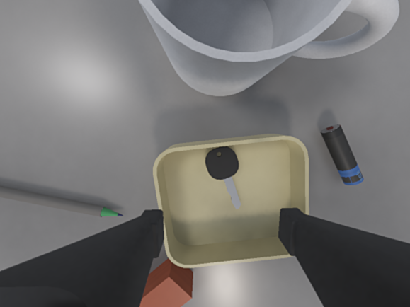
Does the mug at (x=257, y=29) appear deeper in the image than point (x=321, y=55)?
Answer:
Yes.
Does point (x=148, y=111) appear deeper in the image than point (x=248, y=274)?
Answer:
No.
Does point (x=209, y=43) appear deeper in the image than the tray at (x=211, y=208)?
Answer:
No.
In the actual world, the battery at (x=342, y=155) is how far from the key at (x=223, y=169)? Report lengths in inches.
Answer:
Straight line: 3.7 in.
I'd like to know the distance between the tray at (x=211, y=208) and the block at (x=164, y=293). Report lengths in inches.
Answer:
The distance is about 3.0 in.
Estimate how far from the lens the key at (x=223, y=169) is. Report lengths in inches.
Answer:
6.2 in, roughly.
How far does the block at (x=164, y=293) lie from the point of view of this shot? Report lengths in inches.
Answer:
About 6.0 in.
